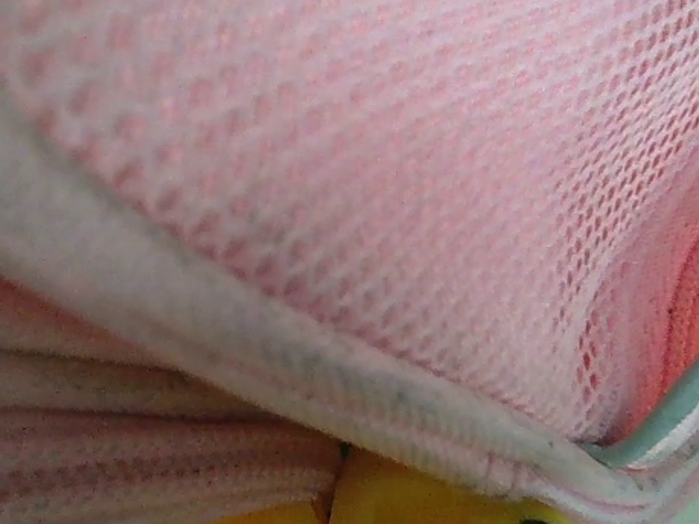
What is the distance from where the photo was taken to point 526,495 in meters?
0.070

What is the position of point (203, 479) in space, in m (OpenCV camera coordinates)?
(-0.015, 0.022, 0.061)

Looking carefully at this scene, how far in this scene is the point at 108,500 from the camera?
5.6cm

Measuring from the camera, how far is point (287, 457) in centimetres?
6.8

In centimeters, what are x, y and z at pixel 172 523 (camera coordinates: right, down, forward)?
(-1.7, 2.6, 5.9)

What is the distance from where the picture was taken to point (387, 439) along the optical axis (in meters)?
0.065

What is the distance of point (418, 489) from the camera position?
72mm

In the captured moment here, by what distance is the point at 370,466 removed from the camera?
0.076 m

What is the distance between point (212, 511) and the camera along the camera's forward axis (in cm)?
6.2

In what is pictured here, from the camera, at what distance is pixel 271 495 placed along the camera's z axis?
6.8 cm

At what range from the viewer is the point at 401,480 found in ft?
0.241
